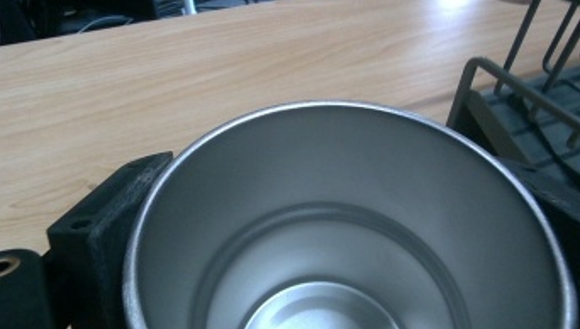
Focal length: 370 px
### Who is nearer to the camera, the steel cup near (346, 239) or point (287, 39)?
steel cup near (346, 239)

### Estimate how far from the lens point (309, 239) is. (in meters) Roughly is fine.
0.10

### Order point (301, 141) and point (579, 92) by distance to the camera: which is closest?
point (301, 141)

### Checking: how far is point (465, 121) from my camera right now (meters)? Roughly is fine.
0.19

